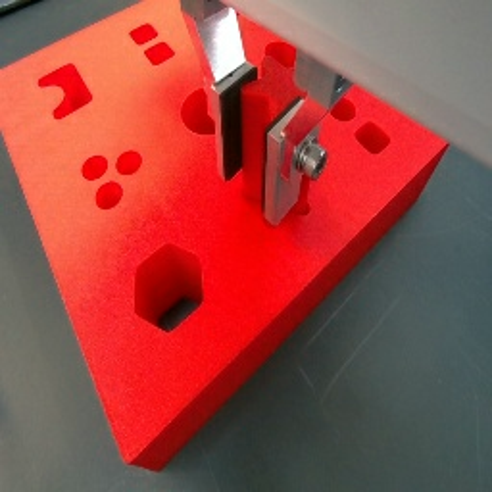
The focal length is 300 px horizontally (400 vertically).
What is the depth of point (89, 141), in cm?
18.7
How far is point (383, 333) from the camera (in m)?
0.190
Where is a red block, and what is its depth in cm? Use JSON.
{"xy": [133, 216], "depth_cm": 16.4}
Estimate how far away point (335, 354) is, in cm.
18.4
